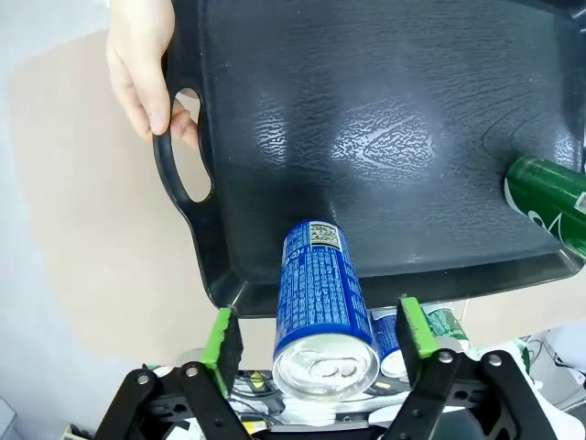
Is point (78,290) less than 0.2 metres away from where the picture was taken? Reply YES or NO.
NO
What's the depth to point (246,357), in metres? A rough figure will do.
Roughly 0.57 metres.
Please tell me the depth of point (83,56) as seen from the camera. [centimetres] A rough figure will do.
That's 37 centimetres.
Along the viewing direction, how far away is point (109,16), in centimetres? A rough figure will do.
Point (109,16) sits about 35 centimetres away.
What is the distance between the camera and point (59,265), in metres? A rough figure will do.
That's 0.50 metres.
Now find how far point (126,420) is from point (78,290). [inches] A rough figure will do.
Best guess: 22 inches.
